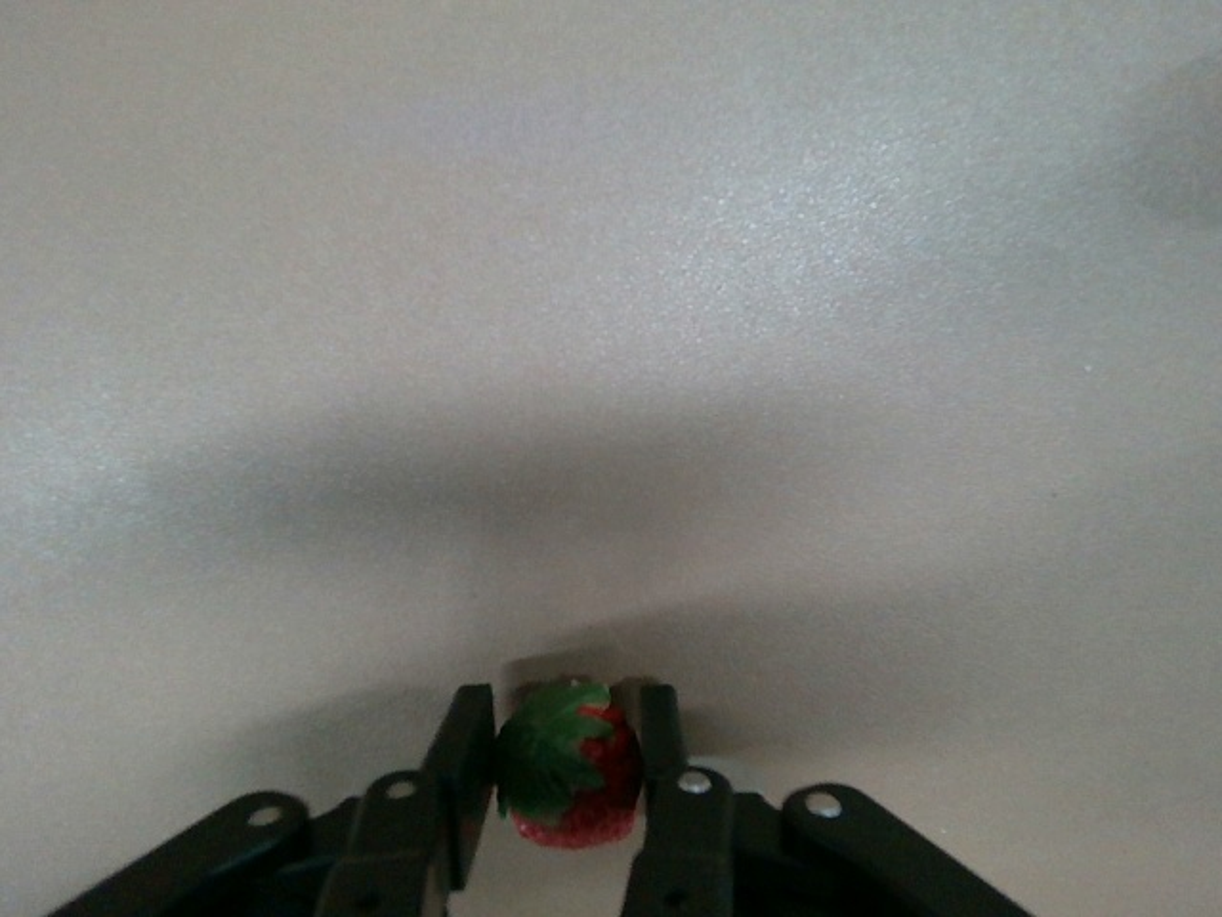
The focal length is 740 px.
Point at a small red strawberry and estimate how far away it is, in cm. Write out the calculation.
Pixel: (569, 768)
Endpoints: (568, 684), (568, 849)
Size in pixels = 849 - 684 = 165 px
Physical size ≈ 3.0 cm
Depth = focal length · physical size / size in pixels = 740 · 3.0 / 165 = 13.5 cm
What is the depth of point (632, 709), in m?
0.16
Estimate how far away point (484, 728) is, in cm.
15.0
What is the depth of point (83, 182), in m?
0.15
